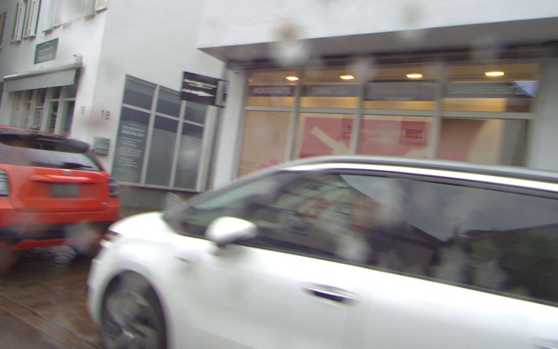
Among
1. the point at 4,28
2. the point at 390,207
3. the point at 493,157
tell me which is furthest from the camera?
the point at 4,28

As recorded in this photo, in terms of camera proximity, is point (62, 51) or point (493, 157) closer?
point (493, 157)

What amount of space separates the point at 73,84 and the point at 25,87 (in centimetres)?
347

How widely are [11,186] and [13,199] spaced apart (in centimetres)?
13

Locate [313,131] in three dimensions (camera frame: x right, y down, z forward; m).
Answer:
(0.67, -0.80, 7.54)

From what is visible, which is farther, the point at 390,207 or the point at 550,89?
the point at 550,89

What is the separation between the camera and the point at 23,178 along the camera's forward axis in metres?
4.04

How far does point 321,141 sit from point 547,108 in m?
3.63

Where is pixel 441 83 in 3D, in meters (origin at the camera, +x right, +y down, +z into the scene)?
(2.21, -1.20, 5.35)

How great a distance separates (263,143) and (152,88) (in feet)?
14.5

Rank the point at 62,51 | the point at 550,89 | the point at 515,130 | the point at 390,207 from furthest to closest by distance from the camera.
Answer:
1. the point at 62,51
2. the point at 515,130
3. the point at 550,89
4. the point at 390,207

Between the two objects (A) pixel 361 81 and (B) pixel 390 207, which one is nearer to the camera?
(B) pixel 390 207

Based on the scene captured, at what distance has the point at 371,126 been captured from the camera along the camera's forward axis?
6.88 m

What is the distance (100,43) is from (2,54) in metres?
8.37

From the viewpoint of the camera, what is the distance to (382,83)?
590 centimetres

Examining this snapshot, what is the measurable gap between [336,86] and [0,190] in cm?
544

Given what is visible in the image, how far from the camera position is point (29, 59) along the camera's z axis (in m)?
12.7

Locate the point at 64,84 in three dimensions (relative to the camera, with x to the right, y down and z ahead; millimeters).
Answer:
(-5446, -2200, 10017)

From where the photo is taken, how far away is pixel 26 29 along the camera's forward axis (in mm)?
13205

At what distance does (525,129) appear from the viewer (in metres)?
7.26

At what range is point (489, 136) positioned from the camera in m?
5.88

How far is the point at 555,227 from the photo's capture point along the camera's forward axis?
1.64 m

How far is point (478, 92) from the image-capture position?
5.17m
